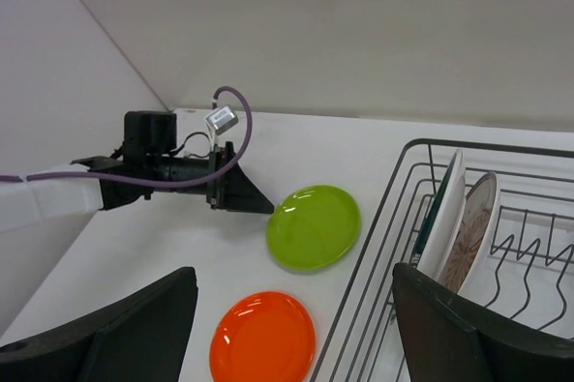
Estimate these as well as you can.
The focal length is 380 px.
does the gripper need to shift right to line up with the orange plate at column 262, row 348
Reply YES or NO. NO
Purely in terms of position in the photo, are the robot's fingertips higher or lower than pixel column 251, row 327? Higher
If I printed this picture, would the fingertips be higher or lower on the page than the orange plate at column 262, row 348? Higher
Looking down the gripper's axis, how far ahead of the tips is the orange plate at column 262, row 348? About 118 millimetres
